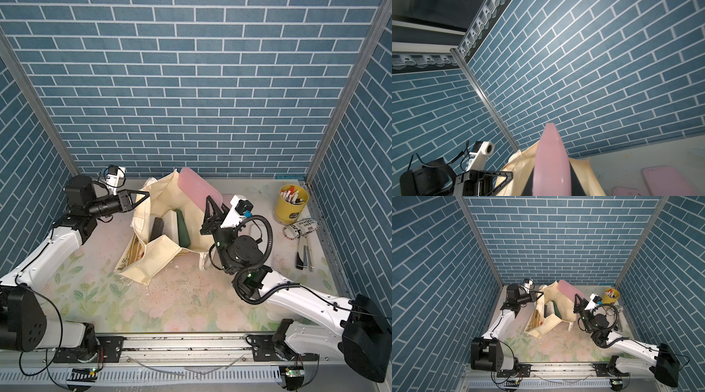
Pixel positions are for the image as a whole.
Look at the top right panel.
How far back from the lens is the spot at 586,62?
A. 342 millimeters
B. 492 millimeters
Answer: B
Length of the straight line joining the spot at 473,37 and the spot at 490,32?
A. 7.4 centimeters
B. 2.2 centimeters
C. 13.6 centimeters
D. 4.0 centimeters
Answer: C
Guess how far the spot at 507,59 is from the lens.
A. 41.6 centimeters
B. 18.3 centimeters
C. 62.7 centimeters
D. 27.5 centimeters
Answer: C
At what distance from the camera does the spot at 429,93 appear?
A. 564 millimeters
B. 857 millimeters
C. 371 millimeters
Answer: A
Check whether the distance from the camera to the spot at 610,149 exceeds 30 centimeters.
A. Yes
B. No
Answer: A
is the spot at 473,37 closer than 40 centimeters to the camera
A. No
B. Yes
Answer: A
